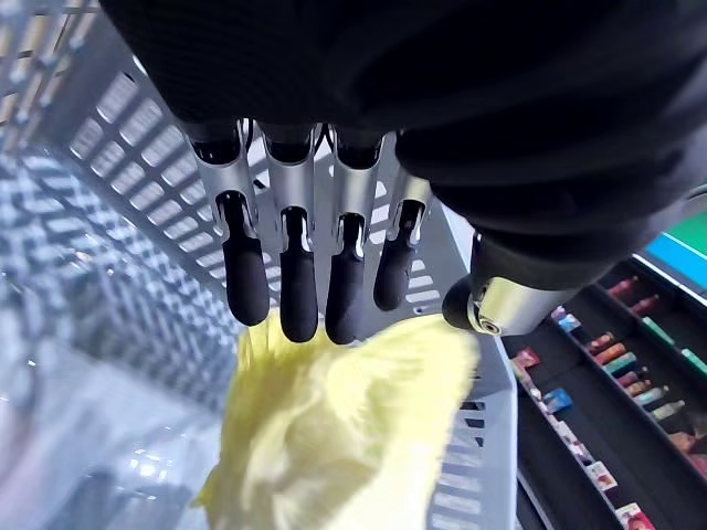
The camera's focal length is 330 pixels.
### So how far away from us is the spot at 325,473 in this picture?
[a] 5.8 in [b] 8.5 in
a

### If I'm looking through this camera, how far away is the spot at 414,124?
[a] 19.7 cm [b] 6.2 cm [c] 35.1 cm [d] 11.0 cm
b

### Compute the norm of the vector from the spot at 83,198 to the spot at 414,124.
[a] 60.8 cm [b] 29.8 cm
b

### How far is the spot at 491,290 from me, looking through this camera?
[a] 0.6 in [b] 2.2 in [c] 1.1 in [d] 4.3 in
d

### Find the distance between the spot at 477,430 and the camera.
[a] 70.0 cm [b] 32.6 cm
b

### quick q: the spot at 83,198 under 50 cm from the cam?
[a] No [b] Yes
b

